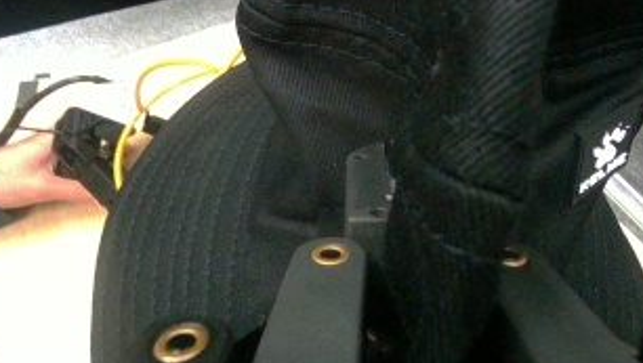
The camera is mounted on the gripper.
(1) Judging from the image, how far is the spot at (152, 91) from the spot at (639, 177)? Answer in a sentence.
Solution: The real-world distance between the spot at (152, 91) and the spot at (639, 177) is approximately 1346mm.
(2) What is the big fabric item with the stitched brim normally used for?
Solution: Wearing on the head, often for shade
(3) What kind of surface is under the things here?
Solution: They are on a pale, whitish surface that looks like a tabletop.
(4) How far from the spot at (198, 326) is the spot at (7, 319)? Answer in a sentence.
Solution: The distance separating the spot at (7, 319) and the spot at (198, 326) is roughly 466mm.
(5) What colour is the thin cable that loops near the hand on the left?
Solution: Yellow
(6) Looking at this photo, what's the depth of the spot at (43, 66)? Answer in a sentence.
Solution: The distance between the camera and the spot at (43, 66) comes out to 1322mm.
